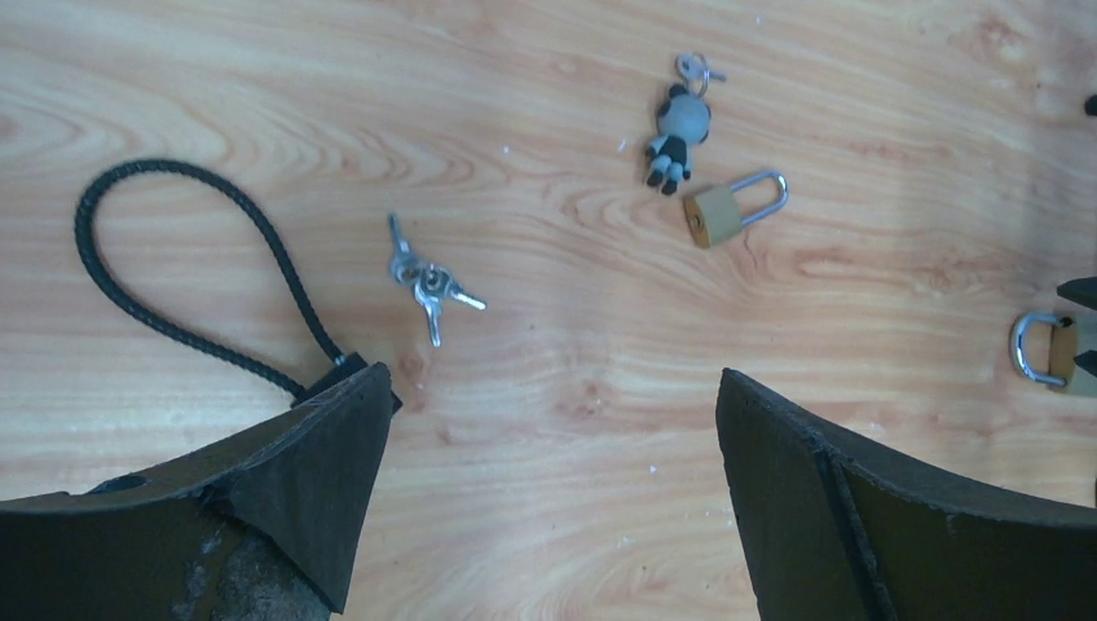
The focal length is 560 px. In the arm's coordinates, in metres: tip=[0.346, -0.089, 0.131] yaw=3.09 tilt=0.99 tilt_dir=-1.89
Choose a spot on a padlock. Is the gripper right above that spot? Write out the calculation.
Padlock: pixel (714, 214)
Spot straight below the gripper: (455, 362)
Error right in the image ≈ 0.137 m
Error up in the image ≈ 0.080 m
Image right, in the arm's axes = (cos(yaw), sin(yaw)) = (cos(3.09), sin(3.09)) = (-0.999, 0.052)
Image up, in the arm's axes = (-sin(yaw), cos(yaw)) = (-0.052, -0.999)
Move = error right · image right + error up · image up = 0.137 · (-0.999, 0.052) + 0.080 · (-0.052, -0.999) = (-0.141, -0.073) m
New position = tip + move = (0.346, -0.089) + (-0.141, -0.073) = (0.205, -0.162) m
Distance to move = √((-0.141)² + (-0.073)²) = 0.159 m
Lined up (within 0.02 m)? 0.159 ≥ 0.02, so no
